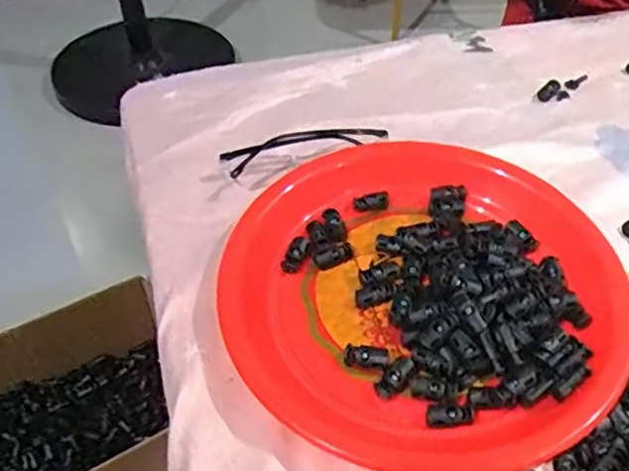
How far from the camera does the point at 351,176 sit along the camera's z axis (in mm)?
478

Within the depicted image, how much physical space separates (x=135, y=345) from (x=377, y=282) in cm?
55.9

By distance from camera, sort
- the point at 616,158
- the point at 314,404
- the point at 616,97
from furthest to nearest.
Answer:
1. the point at 616,97
2. the point at 616,158
3. the point at 314,404

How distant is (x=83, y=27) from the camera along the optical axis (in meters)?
1.464

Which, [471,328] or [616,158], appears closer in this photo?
[471,328]

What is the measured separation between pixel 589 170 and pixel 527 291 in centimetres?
16.8

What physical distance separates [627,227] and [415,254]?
0.167m

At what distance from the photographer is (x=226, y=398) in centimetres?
38.2

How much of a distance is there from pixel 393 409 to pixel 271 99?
1.035 feet

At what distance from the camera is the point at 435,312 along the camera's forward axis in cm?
39.4

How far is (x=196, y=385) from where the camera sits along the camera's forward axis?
1.276 feet

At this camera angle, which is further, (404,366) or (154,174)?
(154,174)

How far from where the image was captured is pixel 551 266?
0.435 m

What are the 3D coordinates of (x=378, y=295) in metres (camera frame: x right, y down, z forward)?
(0.042, 0.040, 0.420)

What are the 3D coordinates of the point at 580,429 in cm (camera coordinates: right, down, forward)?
(14.5, 10.6, 33.9)

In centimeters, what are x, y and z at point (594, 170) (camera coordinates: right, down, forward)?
(23.0, -5.4, 51.1)

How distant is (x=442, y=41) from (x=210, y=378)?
0.399m

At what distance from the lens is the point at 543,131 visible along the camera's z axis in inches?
21.55

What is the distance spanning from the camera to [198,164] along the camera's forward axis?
0.524 m

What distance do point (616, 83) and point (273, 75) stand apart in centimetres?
32.7

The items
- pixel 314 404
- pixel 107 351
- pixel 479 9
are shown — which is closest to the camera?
pixel 314 404

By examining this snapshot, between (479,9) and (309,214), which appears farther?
(479,9)

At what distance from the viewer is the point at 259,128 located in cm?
55.5
